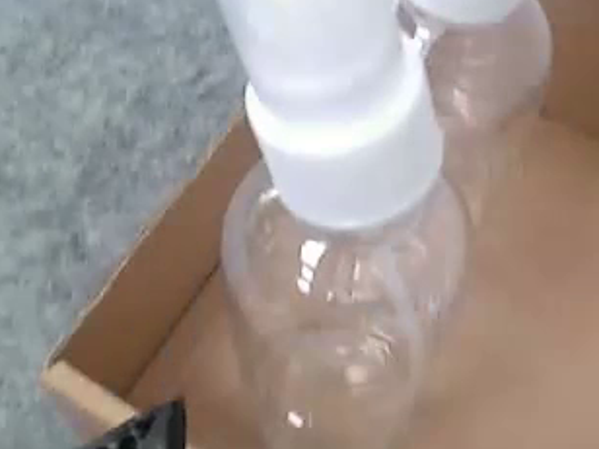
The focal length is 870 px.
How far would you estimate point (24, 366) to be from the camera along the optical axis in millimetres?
245

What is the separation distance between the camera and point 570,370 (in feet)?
0.792

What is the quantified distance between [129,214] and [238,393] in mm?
71

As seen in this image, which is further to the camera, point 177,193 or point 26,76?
point 26,76

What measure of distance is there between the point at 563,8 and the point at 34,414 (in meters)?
0.187

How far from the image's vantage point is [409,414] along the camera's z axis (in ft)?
0.725

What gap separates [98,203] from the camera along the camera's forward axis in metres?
0.276

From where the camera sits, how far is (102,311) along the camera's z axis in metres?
0.207

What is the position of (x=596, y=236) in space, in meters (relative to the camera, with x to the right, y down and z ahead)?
(0.088, 0.004, 0.262)

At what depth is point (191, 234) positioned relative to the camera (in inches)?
9.29

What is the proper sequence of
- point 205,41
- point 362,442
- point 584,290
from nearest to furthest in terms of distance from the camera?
point 362,442 < point 584,290 < point 205,41

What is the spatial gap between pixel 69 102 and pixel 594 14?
6.56 inches

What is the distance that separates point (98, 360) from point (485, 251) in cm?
11.6

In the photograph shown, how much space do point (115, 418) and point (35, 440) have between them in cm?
6.7

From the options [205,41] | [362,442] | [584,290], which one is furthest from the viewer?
[205,41]

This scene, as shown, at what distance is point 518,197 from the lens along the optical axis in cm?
26.8

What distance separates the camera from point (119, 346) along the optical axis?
0.222m

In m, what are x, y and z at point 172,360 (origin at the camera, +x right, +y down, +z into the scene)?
(-0.036, 0.038, 0.244)

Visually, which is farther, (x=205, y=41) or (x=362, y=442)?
(x=205, y=41)

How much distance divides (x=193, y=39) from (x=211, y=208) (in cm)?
9.5

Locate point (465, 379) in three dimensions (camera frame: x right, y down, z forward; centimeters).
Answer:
(4.5, 4.2, 23.8)

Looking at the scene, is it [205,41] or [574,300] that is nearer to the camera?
[574,300]

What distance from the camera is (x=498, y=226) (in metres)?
0.263
